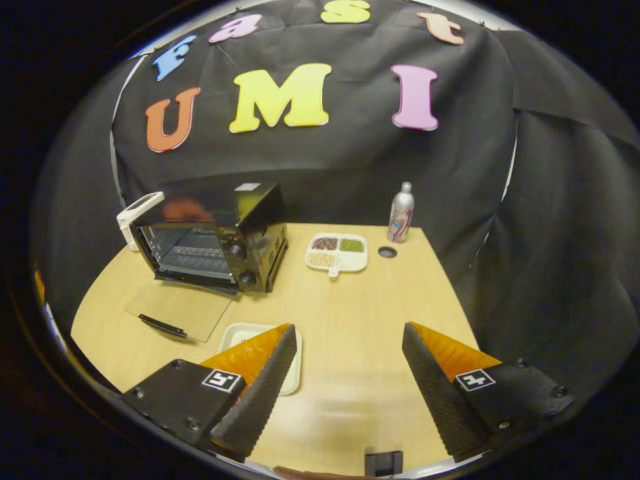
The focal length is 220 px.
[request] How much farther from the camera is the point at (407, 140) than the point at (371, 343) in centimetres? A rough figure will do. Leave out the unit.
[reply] 31
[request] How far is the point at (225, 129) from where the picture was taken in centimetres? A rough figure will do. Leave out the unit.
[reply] 65
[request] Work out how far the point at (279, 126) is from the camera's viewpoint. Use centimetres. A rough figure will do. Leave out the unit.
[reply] 66
